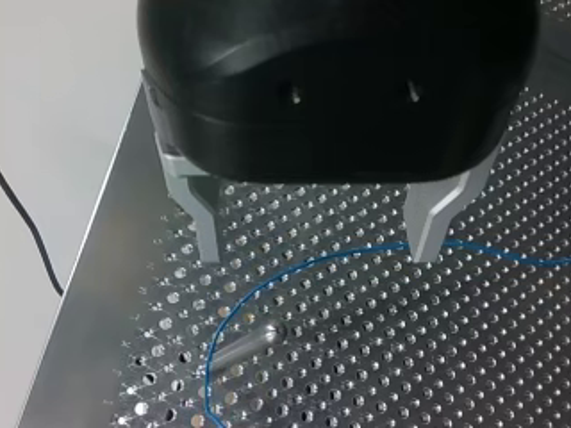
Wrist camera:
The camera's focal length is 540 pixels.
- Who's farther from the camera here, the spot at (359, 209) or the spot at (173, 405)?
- The spot at (359, 209)
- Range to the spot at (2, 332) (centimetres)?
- 36 cm
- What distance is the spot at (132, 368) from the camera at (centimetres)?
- 38 cm
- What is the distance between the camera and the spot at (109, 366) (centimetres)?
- 37 cm
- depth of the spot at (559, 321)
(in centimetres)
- 52 cm
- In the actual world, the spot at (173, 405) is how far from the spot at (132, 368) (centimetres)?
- 4 cm
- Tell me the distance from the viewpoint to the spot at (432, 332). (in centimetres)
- 47 cm
